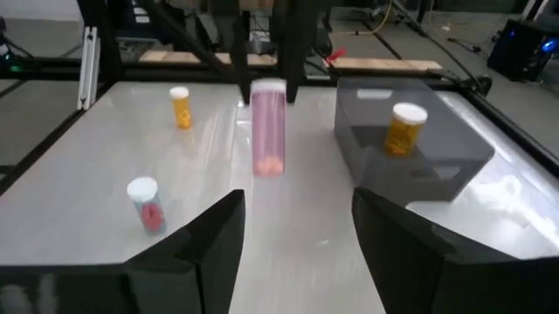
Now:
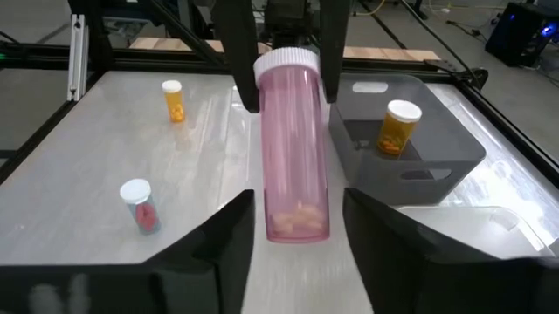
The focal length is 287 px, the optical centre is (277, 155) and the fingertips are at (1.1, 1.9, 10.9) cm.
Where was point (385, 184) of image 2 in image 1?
[395, 182]
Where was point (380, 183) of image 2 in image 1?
[389, 182]
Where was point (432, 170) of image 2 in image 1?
[442, 168]
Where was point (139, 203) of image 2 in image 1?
[145, 202]
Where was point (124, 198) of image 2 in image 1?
[131, 195]
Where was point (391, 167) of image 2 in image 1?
[400, 166]
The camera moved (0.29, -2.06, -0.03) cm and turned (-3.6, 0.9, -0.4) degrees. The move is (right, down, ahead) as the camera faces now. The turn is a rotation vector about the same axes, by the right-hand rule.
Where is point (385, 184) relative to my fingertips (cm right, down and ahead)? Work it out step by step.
Same point in image 1: (395, 182)
Lens distortion: small
Corrected for the turn = (395, 182) rotated by (3.6, -0.9, 0.4) degrees = (389, 165)
Disparity in y = 165 - 184 = -19 px
Pixels from centre = 165 - 155 = 10 px
Depth = (focal length × move down - pixels from centre × move ahead) / disparity = (287 × (-2.06) - 10 × (-0.03)) / (-19) = (-591.22 - (-0.3)) / (-19) = -590.92 / (-19) = 31.1 cm
Right of the camera = (x - centre x) × depth / focal length = (385 - 277) × 31.1 / 287 = 11.7 cm
Down from the camera = (y - centre y) × depth / focal length = (184 - 155) × 31.1 / 287 = 3.1 cm
Offset = (right, down, depth) - fingertips = (11.7, 3.1, 31.1) - (1.1, 1.9, 10.9) = (10.6, 1.2, 20.2) cm
Between the fingers? no
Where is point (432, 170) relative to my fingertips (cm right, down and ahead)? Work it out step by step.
Same point in image 1: (442, 168)
Lens distortion: small
Corrected for the turn = (442, 168) rotated by (3.6, -0.9, 0.4) degrees = (436, 151)
Disparity in y = 151 - 170 = -19 px
Pixels from centre = 151 - 155 = -4 px
Depth = (focal length × move down - pixels from centre × move ahead) / disparity = (287 × (-2.06) - (-4) × (-0.03)) / (-19) = (-591.22 - 0.12) / (-19) = -591.34 / (-19) = 31.1 cm
Right of the camera = (x - centre x) × depth / focal length = (432 - 277) × 31.1 / 287 = 16.8 cm
Down from the camera = (y - centre y) × depth / focal length = (170 - 155) × 31.1 / 287 = 1.6 cm
Offset = (right, down, depth) - fingertips = (16.8, 1.6, 31.1) - (1.1, 1.9, 10.9) = (15.7, -0.3, 20.2) cm
Between the fingers? no
